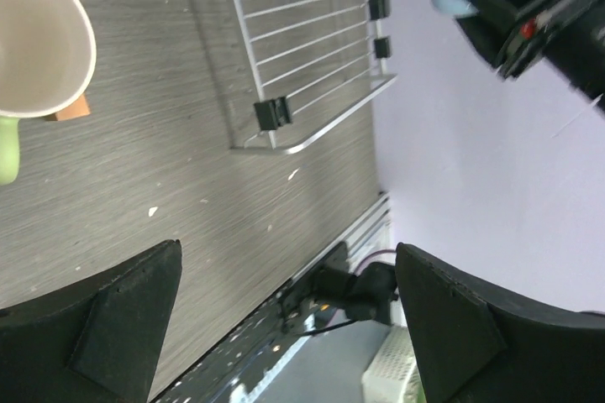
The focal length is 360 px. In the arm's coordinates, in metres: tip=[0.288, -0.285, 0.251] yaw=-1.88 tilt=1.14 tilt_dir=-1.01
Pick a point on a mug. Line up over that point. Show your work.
Mug: pixel (14, 44)
Where the gripper would land: (52, 209)
Error right in the picture ≈ -0.022 m
Error up in the picture ≈ 0.118 m
Picture right, in the arm's axes = (cos(yaw), sin(yaw)) = (cos(-1.88), sin(-1.88)) = (-0.304, -0.953)
Picture up, in the arm's axes = (-sin(yaw), cos(yaw)) = (0.953, -0.304)
Move = error right × picture right + error up × picture up = -0.022 × (-0.304, -0.953) + 0.118 × (0.953, -0.304) = (0.119, -0.015) m
New position = tip + move = (0.288, -0.285) + (0.119, -0.015) = (0.407, -0.300) m
Length of the move = √(0.119² + (-0.015)²) = 0.120 m
Lined up before the move (within 0.02 m)? 0.120 ≥ 0.02, so no
